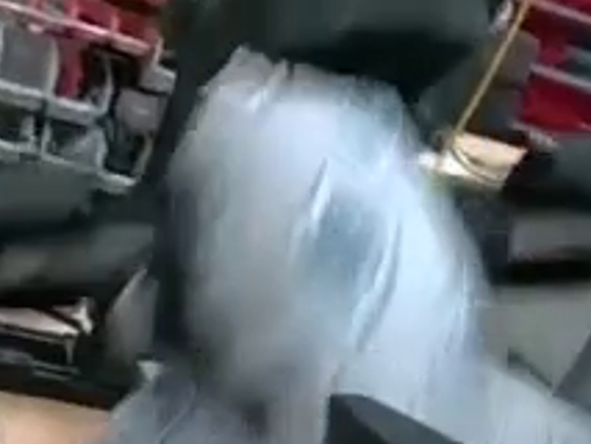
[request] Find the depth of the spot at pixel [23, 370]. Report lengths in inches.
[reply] About 25.8 in.
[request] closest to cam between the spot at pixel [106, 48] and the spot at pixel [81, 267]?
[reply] The spot at pixel [81, 267] is closest.
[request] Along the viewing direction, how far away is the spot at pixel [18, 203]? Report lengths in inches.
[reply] 8.4 in, roughly.
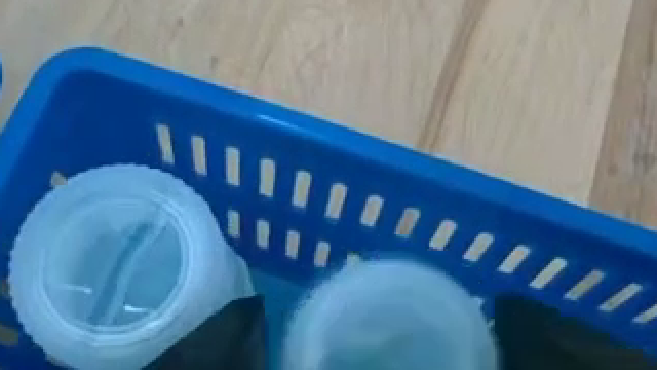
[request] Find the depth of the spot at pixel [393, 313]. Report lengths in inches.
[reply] About 4.0 in.
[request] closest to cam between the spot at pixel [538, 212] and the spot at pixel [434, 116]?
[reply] The spot at pixel [538, 212] is closest.
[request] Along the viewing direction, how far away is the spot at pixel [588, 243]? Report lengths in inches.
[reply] 4.4 in, roughly.
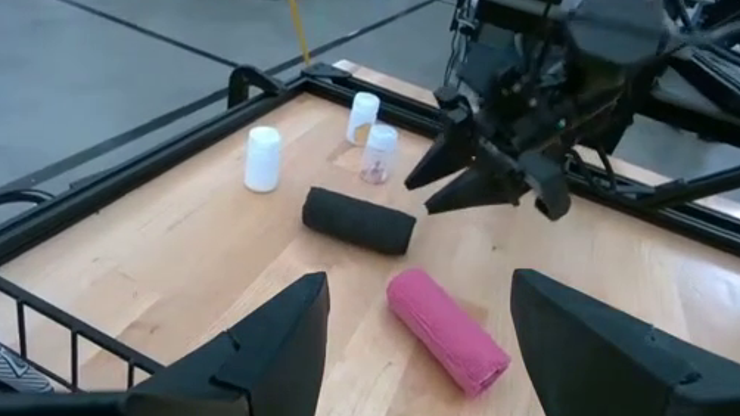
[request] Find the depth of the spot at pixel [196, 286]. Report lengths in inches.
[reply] About 14.8 in.
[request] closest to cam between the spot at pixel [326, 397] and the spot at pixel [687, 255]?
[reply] The spot at pixel [326, 397] is closest.
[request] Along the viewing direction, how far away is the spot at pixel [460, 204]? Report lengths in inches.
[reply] 16.2 in, roughly.
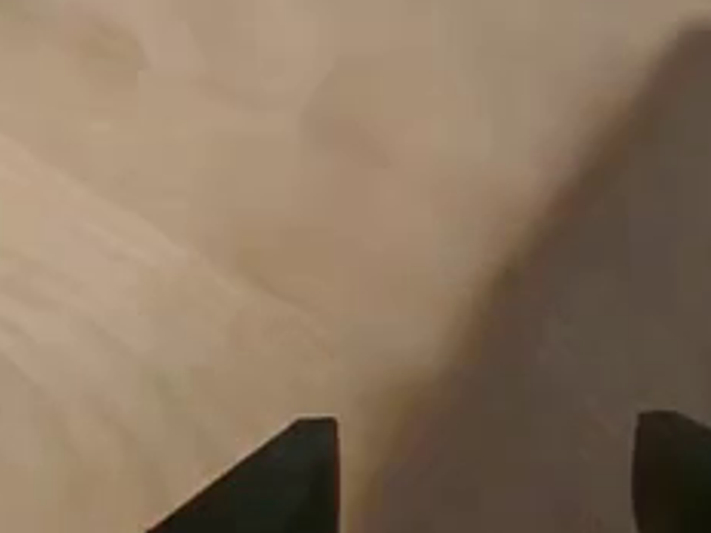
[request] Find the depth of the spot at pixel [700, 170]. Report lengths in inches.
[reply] About 6.3 in.
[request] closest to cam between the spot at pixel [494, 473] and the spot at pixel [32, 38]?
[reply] The spot at pixel [494, 473] is closest.
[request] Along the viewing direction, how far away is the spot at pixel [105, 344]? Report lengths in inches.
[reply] 6.7 in, roughly.
